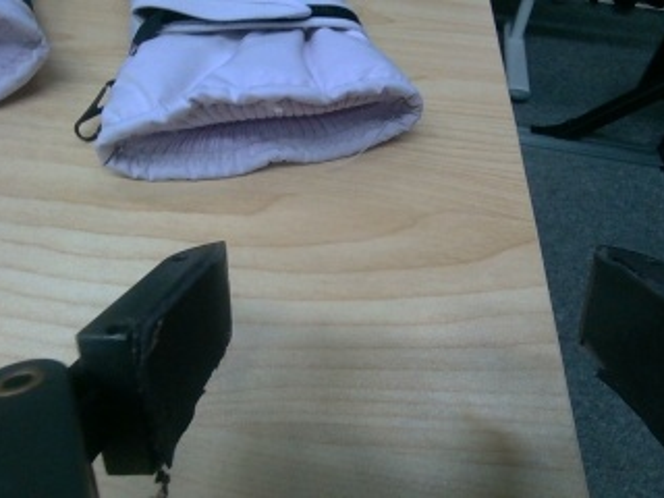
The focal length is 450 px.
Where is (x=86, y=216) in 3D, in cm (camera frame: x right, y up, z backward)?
(-8.5, 1.1, -16.1)

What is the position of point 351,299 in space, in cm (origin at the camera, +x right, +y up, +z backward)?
(0.6, -1.6, -13.9)

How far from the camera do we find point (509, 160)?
0.605 feet

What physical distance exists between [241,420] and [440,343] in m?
0.058

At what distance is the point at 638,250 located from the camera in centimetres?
97.5

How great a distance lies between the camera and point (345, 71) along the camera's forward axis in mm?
167

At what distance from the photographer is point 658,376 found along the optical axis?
70 millimetres

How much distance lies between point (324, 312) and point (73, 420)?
87 millimetres

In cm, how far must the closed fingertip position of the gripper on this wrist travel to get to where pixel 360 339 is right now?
2.8

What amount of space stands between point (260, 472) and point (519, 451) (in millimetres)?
64

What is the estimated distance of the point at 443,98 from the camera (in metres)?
0.214

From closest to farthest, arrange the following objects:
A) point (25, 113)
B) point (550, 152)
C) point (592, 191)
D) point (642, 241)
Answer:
point (25, 113) → point (642, 241) → point (592, 191) → point (550, 152)

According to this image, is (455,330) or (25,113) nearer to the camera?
(455,330)

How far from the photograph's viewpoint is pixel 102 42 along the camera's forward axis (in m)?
0.239

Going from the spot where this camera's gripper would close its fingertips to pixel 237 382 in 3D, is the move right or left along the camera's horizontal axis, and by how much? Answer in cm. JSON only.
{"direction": "left", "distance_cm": 4.1}

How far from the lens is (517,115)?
128.4cm

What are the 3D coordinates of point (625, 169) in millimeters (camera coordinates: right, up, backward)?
(783, 213, -1147)

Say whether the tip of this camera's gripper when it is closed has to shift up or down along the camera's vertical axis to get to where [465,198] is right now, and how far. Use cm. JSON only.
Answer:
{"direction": "up", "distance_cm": 2.6}

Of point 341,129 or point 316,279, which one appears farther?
point 341,129

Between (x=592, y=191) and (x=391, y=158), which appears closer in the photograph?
(x=391, y=158)

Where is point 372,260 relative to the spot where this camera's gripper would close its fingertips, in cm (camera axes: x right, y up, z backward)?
(-0.2, 0.3, -3.7)

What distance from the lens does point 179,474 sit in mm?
107

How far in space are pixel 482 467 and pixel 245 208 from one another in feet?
0.364

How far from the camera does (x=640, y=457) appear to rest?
69.7 cm

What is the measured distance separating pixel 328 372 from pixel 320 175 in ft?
0.268

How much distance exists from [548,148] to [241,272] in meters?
1.248

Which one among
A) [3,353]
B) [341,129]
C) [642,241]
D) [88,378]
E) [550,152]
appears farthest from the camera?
[550,152]
